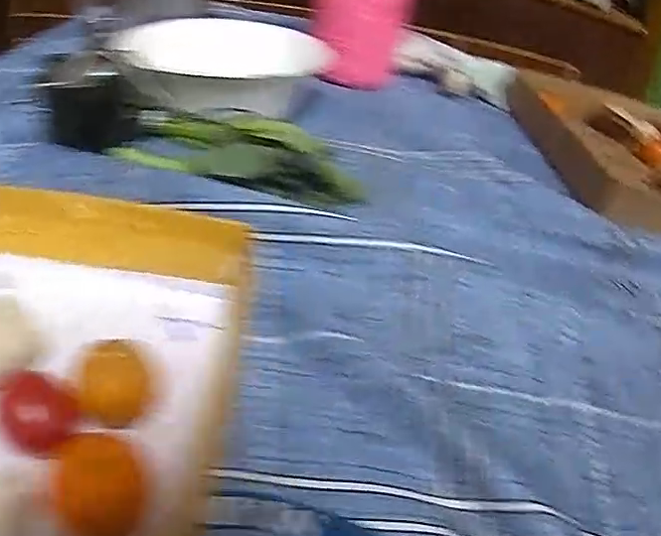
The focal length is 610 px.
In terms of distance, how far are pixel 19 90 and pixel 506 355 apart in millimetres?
394

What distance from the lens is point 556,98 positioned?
57.6 centimetres

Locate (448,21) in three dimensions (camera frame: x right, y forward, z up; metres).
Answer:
(0.196, 0.880, 0.380)

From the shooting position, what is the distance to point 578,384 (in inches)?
10.74

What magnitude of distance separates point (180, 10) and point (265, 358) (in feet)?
1.164

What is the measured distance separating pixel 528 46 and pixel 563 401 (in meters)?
0.786

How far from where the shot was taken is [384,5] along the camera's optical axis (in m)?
0.481

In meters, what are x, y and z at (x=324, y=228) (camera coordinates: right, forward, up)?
(-0.003, 0.315, 0.020)

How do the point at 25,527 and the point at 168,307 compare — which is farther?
the point at 168,307

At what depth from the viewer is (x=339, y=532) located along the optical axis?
7.54 inches

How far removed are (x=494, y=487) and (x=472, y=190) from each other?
0.751ft

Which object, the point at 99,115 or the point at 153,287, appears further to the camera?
the point at 99,115

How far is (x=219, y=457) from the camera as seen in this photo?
207mm

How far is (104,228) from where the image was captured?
0.257 m

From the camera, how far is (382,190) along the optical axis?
0.380 m

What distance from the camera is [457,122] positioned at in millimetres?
504

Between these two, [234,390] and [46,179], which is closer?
[234,390]

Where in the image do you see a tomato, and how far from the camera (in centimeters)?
(38, 411), 17.8 centimeters
